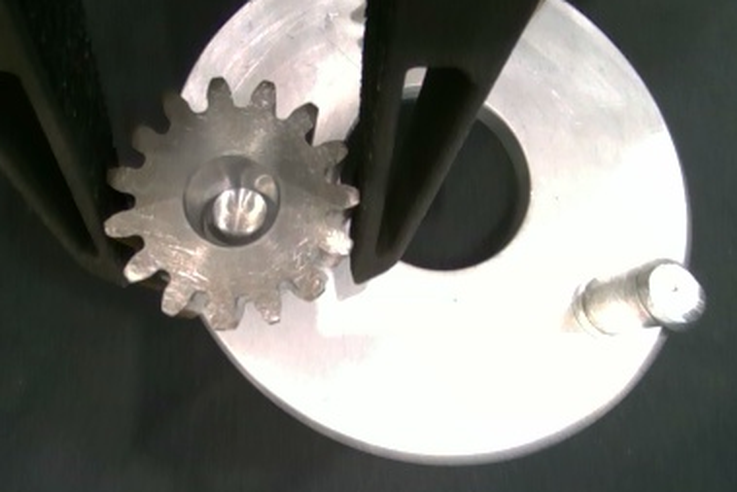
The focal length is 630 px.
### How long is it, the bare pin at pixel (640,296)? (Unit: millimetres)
30 mm

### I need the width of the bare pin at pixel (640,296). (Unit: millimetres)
13 mm

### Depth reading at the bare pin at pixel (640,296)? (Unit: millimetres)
135 mm

